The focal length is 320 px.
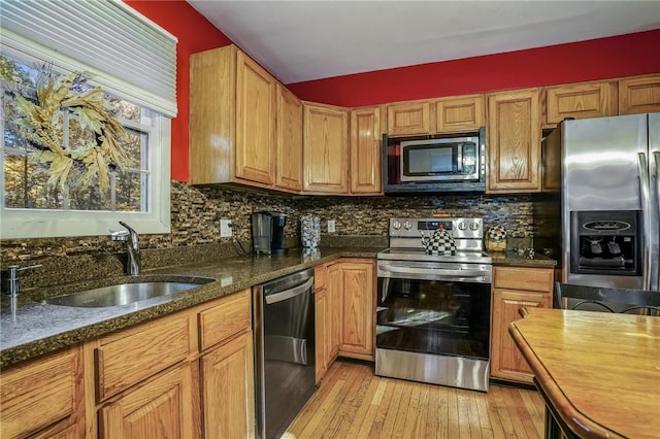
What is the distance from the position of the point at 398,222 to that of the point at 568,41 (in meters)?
1.95

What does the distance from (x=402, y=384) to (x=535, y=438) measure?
84 cm

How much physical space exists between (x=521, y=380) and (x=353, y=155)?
211 centimetres

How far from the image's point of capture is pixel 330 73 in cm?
311

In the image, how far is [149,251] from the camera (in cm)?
167

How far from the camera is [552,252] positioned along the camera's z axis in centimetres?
220

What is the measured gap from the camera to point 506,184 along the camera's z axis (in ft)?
8.14

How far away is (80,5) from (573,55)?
3267 millimetres

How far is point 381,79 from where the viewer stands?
3041 mm

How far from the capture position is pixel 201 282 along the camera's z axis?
1454 mm

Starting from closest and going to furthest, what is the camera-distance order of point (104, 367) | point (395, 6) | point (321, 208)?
point (104, 367) < point (395, 6) < point (321, 208)

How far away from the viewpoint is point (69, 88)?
1284 millimetres

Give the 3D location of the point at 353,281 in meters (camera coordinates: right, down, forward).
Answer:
(0.19, 0.50, 2.55)

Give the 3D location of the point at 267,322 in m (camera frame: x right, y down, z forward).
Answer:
(-0.31, 0.50, 1.57)

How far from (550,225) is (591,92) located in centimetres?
101

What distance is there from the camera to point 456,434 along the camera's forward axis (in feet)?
5.82

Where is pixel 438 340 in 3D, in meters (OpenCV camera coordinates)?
(0.78, 0.87, 2.30)

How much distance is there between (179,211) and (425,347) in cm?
191

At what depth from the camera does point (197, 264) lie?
1915mm

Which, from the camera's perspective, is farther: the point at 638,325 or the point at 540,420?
the point at 540,420

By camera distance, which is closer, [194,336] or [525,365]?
[194,336]

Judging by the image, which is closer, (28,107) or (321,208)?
(28,107)

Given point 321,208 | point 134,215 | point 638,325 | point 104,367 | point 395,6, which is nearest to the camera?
point 104,367
